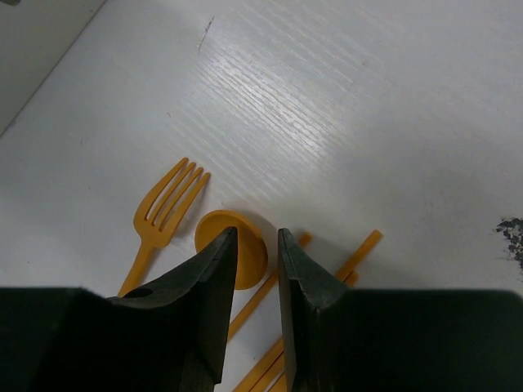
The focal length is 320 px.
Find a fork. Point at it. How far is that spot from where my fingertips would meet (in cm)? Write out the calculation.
Where the fingertips would meet: at (256, 234), depth ≈ 14.9 cm
Fork: at (157, 220), depth ≈ 16.4 cm
Forward = object depth − fingertip depth = 16.4 − 14.9 = 1.5 cm
Right of the fingertips ≈ -5.1 cm
Down from the fingertips ≈ -0.5 cm
Total distance = √(forward² + right² + down²) = √(1.5² + (-5.1)² + (-0.5)²) = 5.3 cm
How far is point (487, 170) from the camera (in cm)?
13.4
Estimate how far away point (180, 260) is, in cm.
17.5
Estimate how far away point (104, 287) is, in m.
0.190
